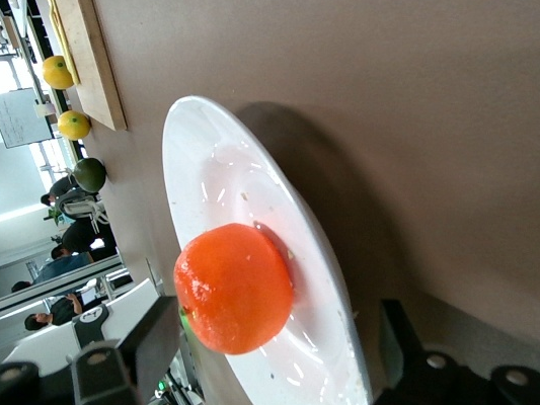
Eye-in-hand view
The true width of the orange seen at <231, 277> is 6 cm.
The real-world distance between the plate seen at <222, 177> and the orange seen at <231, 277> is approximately 8 cm.
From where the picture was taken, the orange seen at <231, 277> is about 20 cm away.
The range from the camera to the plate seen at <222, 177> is 25 cm.
